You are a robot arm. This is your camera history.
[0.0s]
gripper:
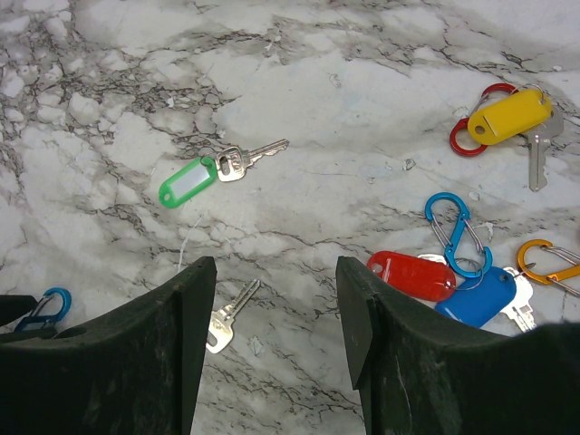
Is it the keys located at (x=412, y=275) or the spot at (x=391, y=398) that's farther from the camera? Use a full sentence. In terms of distance to the camera, between the keys located at (x=412, y=275) and the spot at (x=391, y=398) the larger belongs to the keys located at (x=412, y=275).
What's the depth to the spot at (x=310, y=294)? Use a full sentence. Relative to the camera, the spot at (x=310, y=294) sits at a depth of 8.5in.
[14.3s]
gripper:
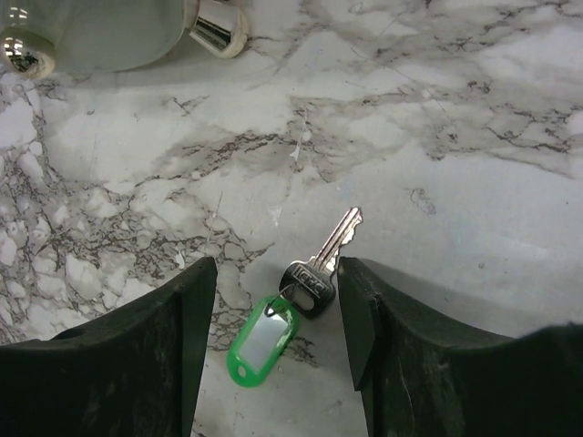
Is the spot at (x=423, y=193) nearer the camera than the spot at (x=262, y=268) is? Yes.
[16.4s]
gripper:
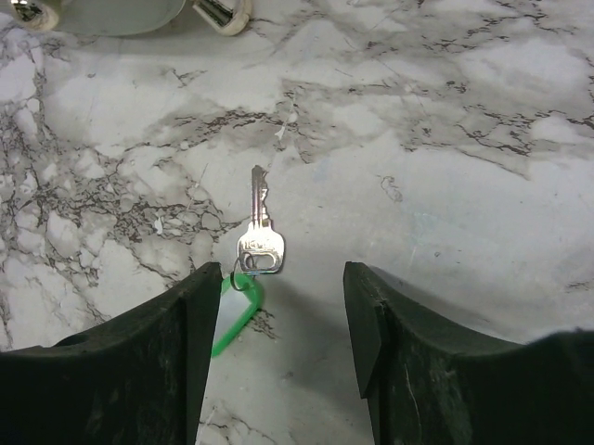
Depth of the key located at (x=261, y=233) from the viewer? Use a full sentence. The estimated depth of the key located at (x=261, y=233) from the camera is 6.9in.
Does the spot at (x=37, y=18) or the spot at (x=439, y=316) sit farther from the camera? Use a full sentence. Between the spot at (x=37, y=18) and the spot at (x=439, y=316), the object deeper in the scene is the spot at (x=37, y=18).
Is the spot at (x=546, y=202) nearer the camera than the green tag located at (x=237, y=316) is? Yes.
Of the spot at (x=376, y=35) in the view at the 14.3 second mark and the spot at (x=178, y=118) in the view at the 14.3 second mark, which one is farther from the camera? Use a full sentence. From the camera's viewpoint, the farther of the spot at (x=178, y=118) in the view at the 14.3 second mark and the spot at (x=376, y=35) in the view at the 14.3 second mark is the spot at (x=178, y=118) in the view at the 14.3 second mark.
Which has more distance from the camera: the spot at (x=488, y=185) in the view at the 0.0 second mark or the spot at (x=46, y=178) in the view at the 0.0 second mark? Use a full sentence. For the spot at (x=46, y=178) in the view at the 0.0 second mark versus the spot at (x=488, y=185) in the view at the 0.0 second mark, the deeper object is the spot at (x=46, y=178) in the view at the 0.0 second mark.
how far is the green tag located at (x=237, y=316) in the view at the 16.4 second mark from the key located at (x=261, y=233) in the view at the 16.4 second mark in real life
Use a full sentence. In the real scene, the key located at (x=261, y=233) in the view at the 16.4 second mark and the green tag located at (x=237, y=316) in the view at the 16.4 second mark are separated by 1.6in, point to point.
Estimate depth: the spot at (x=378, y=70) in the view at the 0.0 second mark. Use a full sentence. The estimated depth of the spot at (x=378, y=70) in the view at the 0.0 second mark from the camera is 9.4in.
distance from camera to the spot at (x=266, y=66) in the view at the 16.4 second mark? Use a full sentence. The depth at the spot at (x=266, y=66) in the view at the 16.4 second mark is 7.3in.
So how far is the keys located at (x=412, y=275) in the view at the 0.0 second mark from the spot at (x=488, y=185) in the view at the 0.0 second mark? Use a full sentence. Measured point to point, the keys located at (x=412, y=275) in the view at the 0.0 second mark and the spot at (x=488, y=185) in the view at the 0.0 second mark are 2.7in apart.
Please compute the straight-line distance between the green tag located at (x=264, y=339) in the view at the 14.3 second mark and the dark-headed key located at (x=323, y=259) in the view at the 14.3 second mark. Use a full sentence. The real-world distance between the green tag located at (x=264, y=339) in the view at the 14.3 second mark and the dark-headed key located at (x=323, y=259) in the view at the 14.3 second mark is approximately 1.8in.
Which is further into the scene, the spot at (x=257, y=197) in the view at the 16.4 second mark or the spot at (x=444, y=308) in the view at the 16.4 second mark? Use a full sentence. Of the spot at (x=257, y=197) in the view at the 16.4 second mark and the spot at (x=444, y=308) in the view at the 16.4 second mark, the one sitting further away is the spot at (x=257, y=197) in the view at the 16.4 second mark.
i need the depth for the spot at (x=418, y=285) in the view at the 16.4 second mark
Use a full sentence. The estimated depth of the spot at (x=418, y=285) in the view at the 16.4 second mark from the camera is 5.6in.
